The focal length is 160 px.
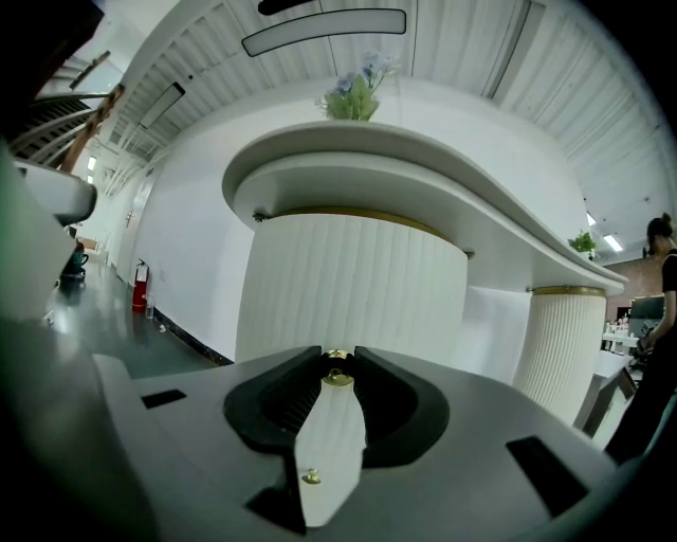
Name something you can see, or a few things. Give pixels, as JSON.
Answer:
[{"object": "ribbed pedestal", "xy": [348, 285]}]

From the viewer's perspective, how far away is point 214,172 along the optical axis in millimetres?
987

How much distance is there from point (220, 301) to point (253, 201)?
2.958 ft

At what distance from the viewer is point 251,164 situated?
138 millimetres

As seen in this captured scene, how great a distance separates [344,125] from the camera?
89 mm

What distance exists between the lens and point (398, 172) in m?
0.104

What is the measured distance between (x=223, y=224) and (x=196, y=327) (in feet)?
2.320

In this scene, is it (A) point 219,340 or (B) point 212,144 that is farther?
(B) point 212,144

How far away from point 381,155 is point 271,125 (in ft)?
4.831

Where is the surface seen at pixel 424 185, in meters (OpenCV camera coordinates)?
(0.067, -0.065, 0.108)

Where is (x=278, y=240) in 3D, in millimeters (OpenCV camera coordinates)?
(-55, -26, 140)

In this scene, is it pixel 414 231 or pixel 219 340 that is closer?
pixel 414 231

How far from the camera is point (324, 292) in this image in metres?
0.130

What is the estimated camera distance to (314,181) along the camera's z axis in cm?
13.3

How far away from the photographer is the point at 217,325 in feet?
2.606

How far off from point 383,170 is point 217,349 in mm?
1159

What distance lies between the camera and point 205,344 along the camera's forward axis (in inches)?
30.95
